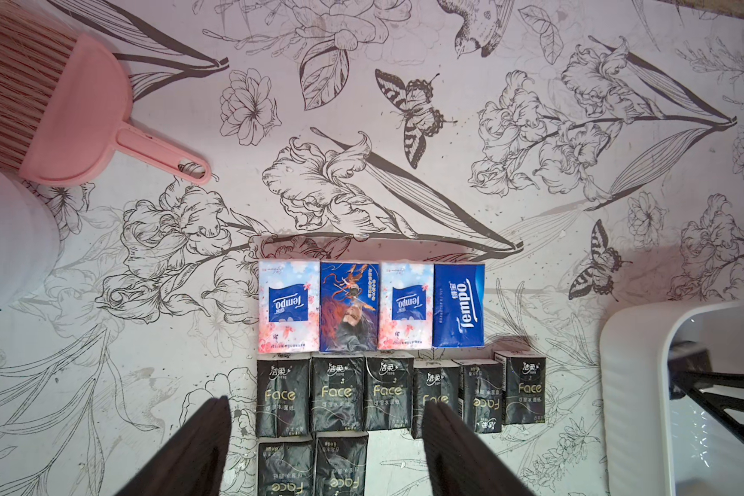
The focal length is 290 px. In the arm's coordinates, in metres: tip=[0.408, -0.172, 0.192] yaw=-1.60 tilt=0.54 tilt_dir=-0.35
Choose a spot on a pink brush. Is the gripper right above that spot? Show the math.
Pink brush: pixel (37, 115)
Going straight down, the gripper lands at: (297, 324)
Gap right in the image ≈ -0.208 m
Gap up in the image ≈ 0.162 m
Image right, in the arm's axes = (cos(yaw), sin(yaw)) = (cos(-1.60), sin(-1.60)) = (-0.029, -1.000)
Image up, in the arm's axes = (-sin(yaw), cos(yaw)) = (1.000, -0.029)
Move = gap right × image right + gap up × image up = -0.208 × (-0.029, -1.000) + 0.162 × (1.000, -0.029) = (0.168, 0.203) m
New position = tip + move = (0.408, -0.172) + (0.168, 0.203) = (0.576, 0.031) m
Length of the move = √(0.168² + 0.203²) = 0.264 m
Lined up (within 0.02 m)? 0.264 ≥ 0.02, so no
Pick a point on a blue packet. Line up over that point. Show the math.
Blue packet: pixel (458, 280)
Going straight down, the gripper lands at: (297, 324)
Gap right in the image ≈ 0.145 m
Gap up in the image ≈ 0.032 m
Image right, in the arm's axes = (cos(yaw), sin(yaw)) = (cos(-1.60), sin(-1.60)) = (-0.029, -1.000)
Image up, in the arm's axes = (-sin(yaw), cos(yaw)) = (1.000, -0.029)
Move = gap right × image right + gap up × image up = 0.145 × (-0.029, -1.000) + 0.032 × (1.000, -0.029) = (0.028, -0.146) m
New position = tip + move = (0.408, -0.172) + (0.028, -0.146) = (0.436, -0.318) m
Length of the move = √(0.028² + (-0.146)²) = 0.149 m
Lined up before moving (within 0.02 m)? 0.149 ≥ 0.02, so no
